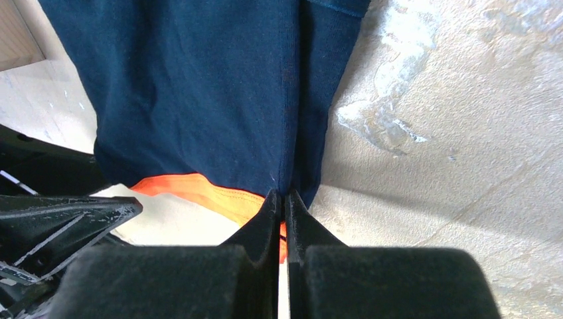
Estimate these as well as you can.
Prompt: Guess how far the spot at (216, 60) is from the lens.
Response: The z-distance from the camera to the spot at (216, 60) is 0.142m.

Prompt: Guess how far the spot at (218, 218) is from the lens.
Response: The z-distance from the camera to the spot at (218, 218) is 0.240m.

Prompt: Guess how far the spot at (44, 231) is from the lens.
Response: The z-distance from the camera to the spot at (44, 231) is 0.186m.

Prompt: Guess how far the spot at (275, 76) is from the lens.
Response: The z-distance from the camera to the spot at (275, 76) is 0.127m.

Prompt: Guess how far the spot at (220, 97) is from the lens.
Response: The z-distance from the camera to the spot at (220, 97) is 0.153m.

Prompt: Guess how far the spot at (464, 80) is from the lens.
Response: The z-distance from the camera to the spot at (464, 80) is 0.095m.

